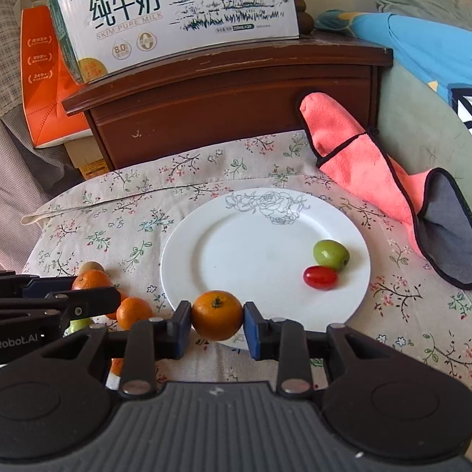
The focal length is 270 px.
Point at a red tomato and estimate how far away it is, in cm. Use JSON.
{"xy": [321, 277], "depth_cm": 21.9}
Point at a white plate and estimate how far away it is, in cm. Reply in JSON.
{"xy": [246, 243], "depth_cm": 28.3}
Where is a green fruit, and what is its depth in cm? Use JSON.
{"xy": [331, 254], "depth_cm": 22.5}
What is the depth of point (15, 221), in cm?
51.5
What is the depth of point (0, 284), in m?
0.144
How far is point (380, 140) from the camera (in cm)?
36.6
